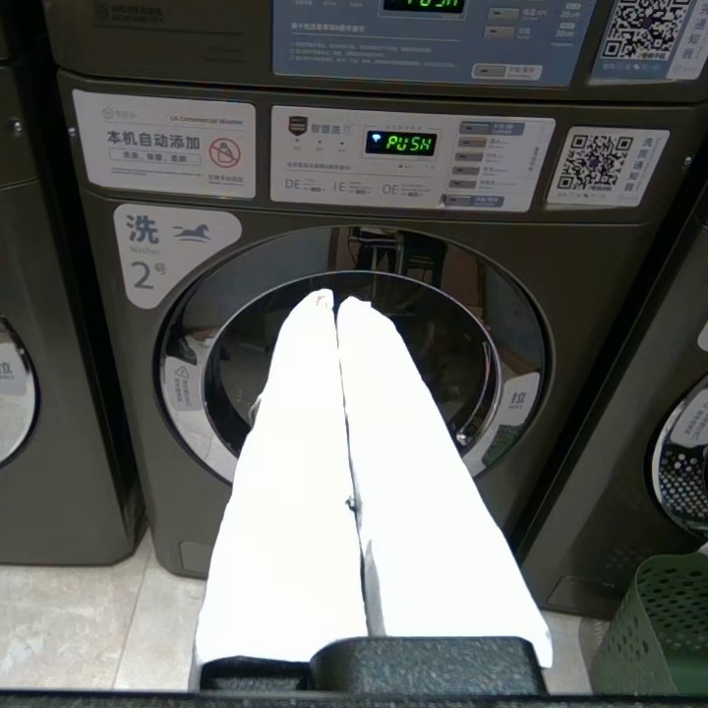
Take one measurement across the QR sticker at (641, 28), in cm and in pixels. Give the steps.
True span ≈ 6.6 cm
Opposite edges: (607, 28), (680, 30)
Apparent span = √((680 − 607)² + (30 − 28)²) = 73 px
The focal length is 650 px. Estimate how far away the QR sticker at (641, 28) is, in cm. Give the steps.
Depth = focal length × true span ÷ apparent span = 650 × 6.6 ÷ 73 = 58.8 cm
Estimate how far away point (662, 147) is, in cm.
65.1
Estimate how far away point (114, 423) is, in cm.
112.7
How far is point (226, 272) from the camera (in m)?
0.79
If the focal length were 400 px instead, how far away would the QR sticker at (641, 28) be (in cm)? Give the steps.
Depth = focal length × true span ÷ apparent span = 400 × 6.6 ÷ 73 = 36.2 cm
